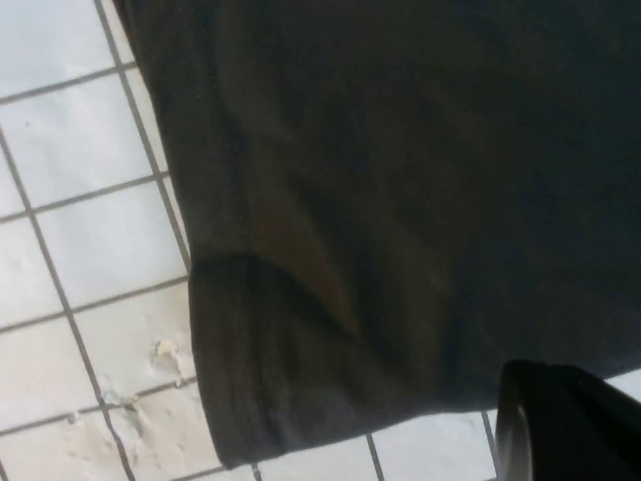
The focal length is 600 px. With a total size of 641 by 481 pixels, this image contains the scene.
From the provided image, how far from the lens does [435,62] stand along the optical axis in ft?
0.698

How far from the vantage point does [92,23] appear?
20.9 cm

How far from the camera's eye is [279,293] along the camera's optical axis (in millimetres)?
211

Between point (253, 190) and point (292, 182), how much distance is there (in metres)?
0.015

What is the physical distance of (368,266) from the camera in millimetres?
219

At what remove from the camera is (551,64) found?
0.217 metres

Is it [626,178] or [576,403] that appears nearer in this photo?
[576,403]

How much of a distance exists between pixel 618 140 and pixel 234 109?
0.140 metres

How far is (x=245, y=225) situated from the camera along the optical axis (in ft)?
0.705

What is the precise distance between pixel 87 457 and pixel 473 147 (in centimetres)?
19.0

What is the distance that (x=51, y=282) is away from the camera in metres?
0.224

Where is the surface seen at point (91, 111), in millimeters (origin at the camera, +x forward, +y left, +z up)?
(214, 81, 45)

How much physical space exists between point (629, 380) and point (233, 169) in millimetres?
181

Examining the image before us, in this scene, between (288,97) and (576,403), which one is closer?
(576,403)

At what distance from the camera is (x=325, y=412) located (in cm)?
20.5

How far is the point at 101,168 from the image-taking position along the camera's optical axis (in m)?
0.218

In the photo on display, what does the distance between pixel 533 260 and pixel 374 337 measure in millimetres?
66

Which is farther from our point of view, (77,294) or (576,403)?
(77,294)

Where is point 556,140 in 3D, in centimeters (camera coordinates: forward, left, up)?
(22.1, -8.6, 3.6)

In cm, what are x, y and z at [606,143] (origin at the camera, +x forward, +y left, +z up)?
(22.1, -10.4, 3.5)

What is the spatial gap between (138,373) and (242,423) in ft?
0.177
